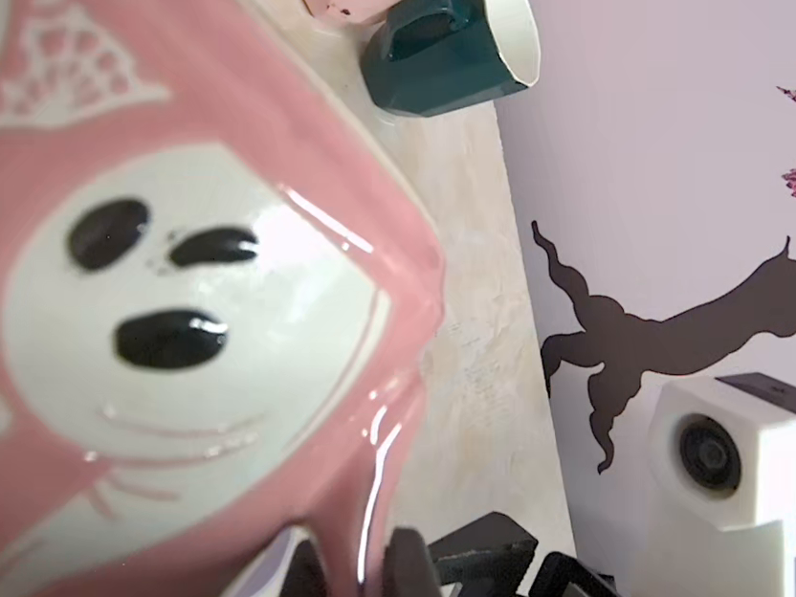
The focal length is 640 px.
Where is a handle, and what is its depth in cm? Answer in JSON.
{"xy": [427, 15], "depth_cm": 41.2}
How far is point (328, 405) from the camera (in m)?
0.074
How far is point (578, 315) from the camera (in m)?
0.701
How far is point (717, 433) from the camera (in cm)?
18.5
